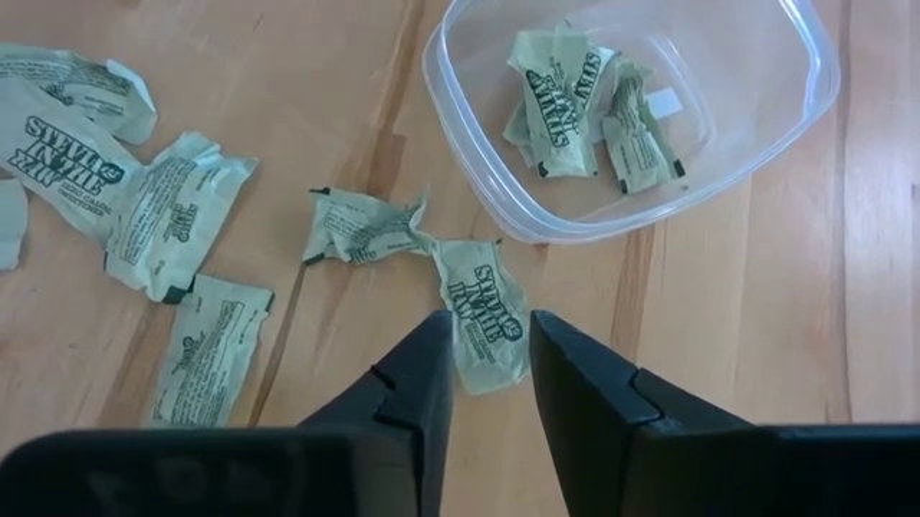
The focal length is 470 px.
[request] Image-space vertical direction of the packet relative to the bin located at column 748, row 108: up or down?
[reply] down
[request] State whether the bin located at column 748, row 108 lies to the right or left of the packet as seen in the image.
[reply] right
